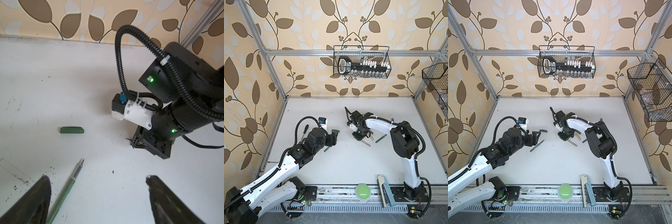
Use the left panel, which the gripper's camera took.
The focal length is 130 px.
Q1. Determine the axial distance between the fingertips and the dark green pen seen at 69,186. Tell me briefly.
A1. The dark green pen seen at 69,186: 10.1 cm.

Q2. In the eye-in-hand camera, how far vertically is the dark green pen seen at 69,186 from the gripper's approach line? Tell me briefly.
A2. Estimate: 15.1 cm down.

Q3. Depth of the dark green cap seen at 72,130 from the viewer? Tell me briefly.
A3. Approximately 30.7 cm.

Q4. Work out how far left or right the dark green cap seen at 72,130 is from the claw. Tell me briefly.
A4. Best guess: 6.7 cm left.

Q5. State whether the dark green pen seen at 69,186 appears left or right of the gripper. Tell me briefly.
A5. Left.

